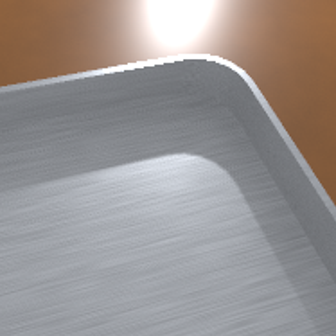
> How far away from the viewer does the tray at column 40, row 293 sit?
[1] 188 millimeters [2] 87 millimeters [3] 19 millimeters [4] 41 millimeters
1
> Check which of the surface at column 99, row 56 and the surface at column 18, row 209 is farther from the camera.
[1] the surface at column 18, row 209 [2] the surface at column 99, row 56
2
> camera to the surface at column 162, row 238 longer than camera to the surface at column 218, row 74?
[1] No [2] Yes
1
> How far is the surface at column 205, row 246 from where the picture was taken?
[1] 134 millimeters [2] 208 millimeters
2
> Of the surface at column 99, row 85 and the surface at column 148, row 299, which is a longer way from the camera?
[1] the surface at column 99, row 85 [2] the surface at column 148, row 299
1
